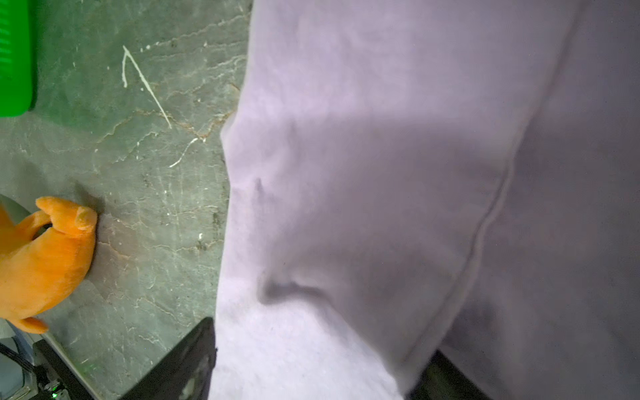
The gripper must shift which way to line up with the cloth @ (394, 97), left or right?

Should be right.

Is the orange plush dolphin @ (45, 264) less than 100 millimeters away from the gripper tips or not?

no

how far do I still have to push forward to be even with the cloth @ (394, 97)

Estimated 29 millimeters.

The cloth @ (394, 97): does the gripper go up or down in its camera picture to point straight at it?

Up, in the camera frame.

